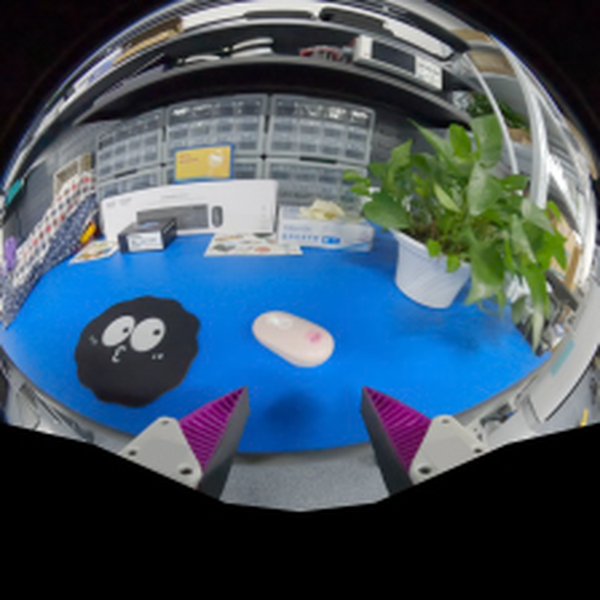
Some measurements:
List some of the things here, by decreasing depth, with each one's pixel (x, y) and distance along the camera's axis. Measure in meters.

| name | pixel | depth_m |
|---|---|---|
| white electronic device | [242, 204] | 0.534 |
| white tissue box | [346, 234] | 0.525 |
| sticker sheet | [226, 245] | 0.513 |
| yellow card | [199, 162] | 0.455 |
| small black box | [140, 237] | 0.450 |
| pink computer mouse | [298, 341] | 0.252 |
| black mouse pad | [135, 352] | 0.234 |

